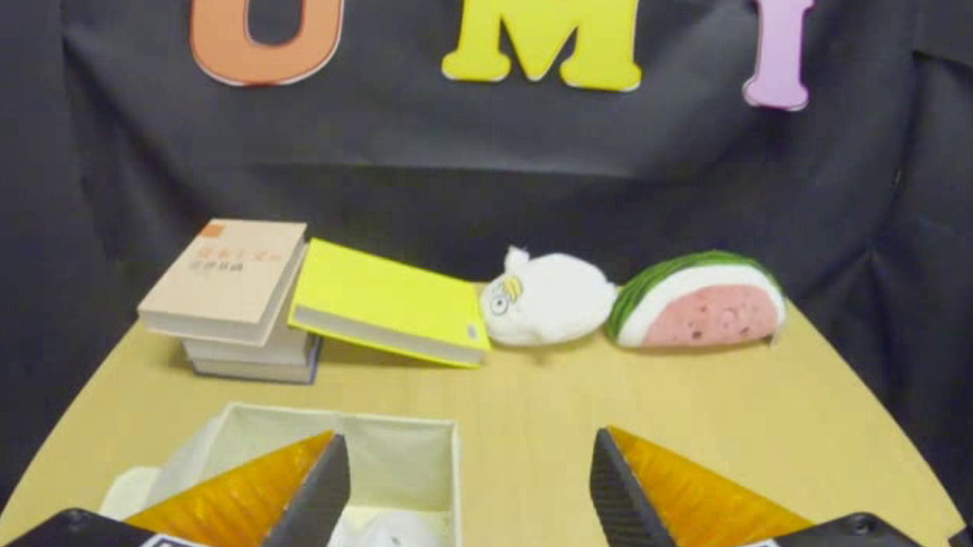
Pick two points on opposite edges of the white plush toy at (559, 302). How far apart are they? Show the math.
True span ≈ 14.4 cm
Opposite edges: (483, 292), (611, 309)
Span in pixels = √((611 − 483)² + (309 − 292)²) = 129 px
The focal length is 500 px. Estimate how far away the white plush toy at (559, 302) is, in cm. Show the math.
Depth = focal length × true span ÷ span in pixels = 500 × 14.4 ÷ 129 = 55.8 cm
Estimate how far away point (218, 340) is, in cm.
42.7
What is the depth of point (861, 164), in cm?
76.4
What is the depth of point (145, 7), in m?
0.641
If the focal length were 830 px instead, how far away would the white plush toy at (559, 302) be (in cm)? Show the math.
Depth = focal length × true span ÷ span in pixels = 830 × 14.4 ÷ 129 = 92.7 cm
